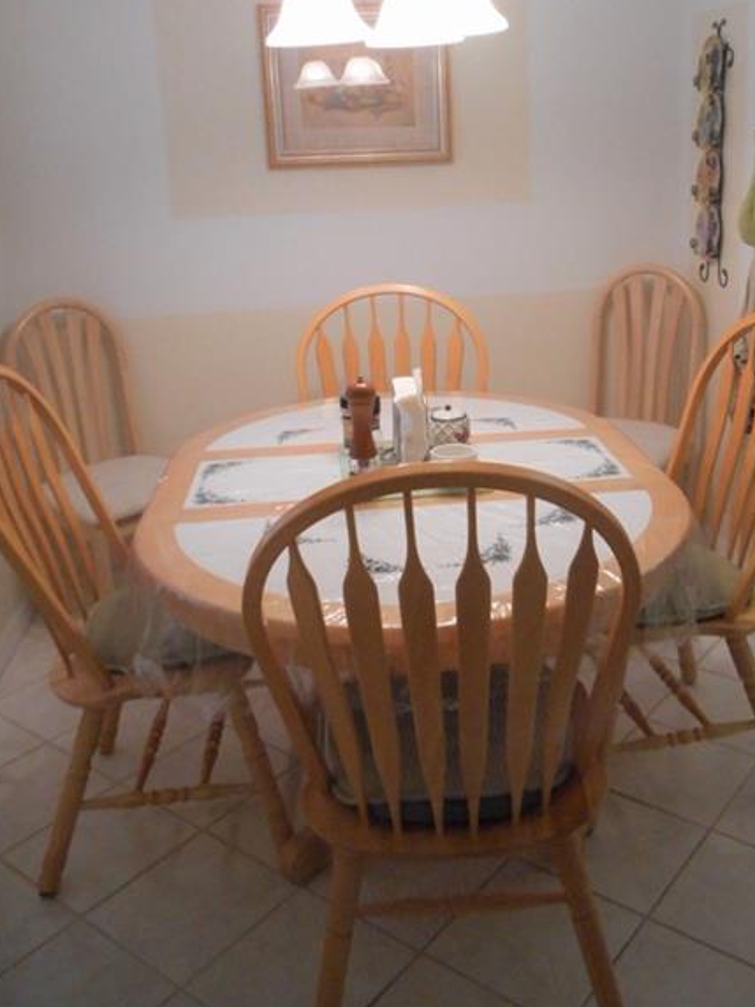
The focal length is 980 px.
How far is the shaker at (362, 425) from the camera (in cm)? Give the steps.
Edges: (361, 380), (365, 469)
Actual size ≈ 18.7 cm
Size in the image = √((365 - 361)² + (469 - 380)²) = 89 px
Depth = focal length · actual size / size in the image = 980 · 18.7 / 89 = 205.9 cm
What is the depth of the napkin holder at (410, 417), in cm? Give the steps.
Edges: (406, 375), (412, 462)
Actual size ≈ 19.1 cm
Size in the image = √((412 - 406)² + (462 - 375)²) = 87 px
Depth = focal length · actual size / size in the image = 980 · 19.1 / 87 = 215.1 cm
